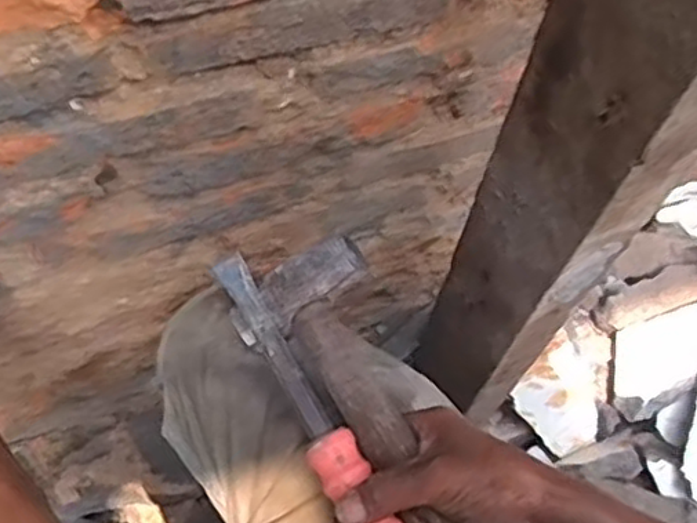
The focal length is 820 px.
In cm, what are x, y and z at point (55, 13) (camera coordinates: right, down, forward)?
(-15.1, -12.8, 41.5)

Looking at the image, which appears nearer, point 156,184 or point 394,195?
point 156,184

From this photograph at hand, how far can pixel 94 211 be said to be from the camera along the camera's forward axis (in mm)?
583

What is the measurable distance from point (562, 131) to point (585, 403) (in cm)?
53.8

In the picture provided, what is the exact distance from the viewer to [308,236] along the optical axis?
27.80 inches

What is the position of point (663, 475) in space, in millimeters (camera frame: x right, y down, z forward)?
(322, 218, 846)

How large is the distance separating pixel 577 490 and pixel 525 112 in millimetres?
217

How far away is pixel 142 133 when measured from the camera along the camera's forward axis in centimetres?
51.3

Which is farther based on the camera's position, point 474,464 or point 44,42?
point 474,464

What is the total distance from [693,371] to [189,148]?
60.3cm

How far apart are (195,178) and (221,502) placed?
0.234 meters

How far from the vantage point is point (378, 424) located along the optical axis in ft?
1.672

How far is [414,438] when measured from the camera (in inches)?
19.83

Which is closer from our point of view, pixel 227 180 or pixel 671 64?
pixel 671 64

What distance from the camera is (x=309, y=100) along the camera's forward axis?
1.810 feet

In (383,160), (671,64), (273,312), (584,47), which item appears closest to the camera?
(671,64)

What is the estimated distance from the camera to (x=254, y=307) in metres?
0.547

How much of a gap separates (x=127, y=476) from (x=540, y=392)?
0.410 m

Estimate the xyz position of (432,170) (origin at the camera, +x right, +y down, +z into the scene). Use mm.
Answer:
(73, -80, 706)

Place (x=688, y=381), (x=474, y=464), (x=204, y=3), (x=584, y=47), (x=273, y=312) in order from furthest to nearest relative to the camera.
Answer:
(x=688, y=381) → (x=273, y=312) → (x=474, y=464) → (x=204, y=3) → (x=584, y=47)

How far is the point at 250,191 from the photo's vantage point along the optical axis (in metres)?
0.622

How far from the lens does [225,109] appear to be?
0.525m

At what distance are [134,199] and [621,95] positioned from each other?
1.163 feet
